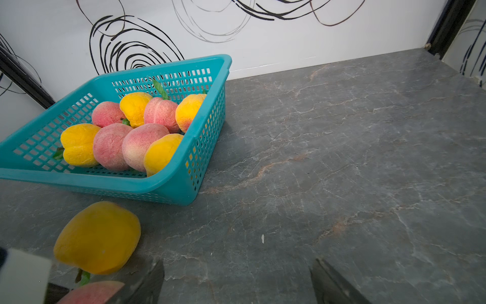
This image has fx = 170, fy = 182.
### Of left or right, which half of the picture contains the pink peach near column 159, row 113?
left

### In a left-right mirrored copy of this photo, which side shows the teal basket near column 38, row 138, right or left?
right

